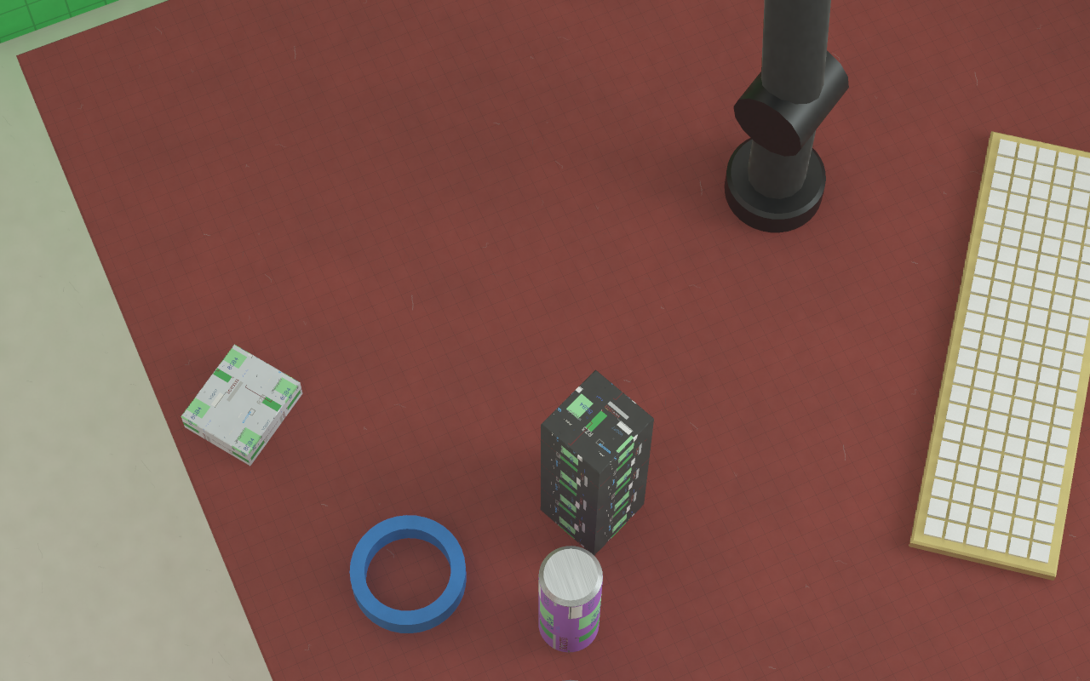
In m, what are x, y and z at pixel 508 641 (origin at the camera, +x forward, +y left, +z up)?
(2.022, 0.032, -0.263)

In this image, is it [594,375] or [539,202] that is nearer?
[594,375]

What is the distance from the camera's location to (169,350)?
7.019 feet

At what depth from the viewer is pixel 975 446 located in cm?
208.6

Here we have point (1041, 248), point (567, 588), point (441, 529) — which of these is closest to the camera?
point (567, 588)

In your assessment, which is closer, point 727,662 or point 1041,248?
point 727,662

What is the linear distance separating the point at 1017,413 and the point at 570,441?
1.504ft

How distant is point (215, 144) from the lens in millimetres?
2232

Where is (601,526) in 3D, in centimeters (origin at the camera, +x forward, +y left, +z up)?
(200.3, -4.9, -16.1)

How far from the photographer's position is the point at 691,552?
2.058 m

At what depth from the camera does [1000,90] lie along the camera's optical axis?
7.417 ft

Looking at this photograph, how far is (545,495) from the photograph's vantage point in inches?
79.86

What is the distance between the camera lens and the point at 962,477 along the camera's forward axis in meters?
2.070

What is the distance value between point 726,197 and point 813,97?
0.205 meters

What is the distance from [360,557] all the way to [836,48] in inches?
27.67

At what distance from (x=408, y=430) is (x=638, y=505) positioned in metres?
0.223

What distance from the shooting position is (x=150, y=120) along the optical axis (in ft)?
7.359
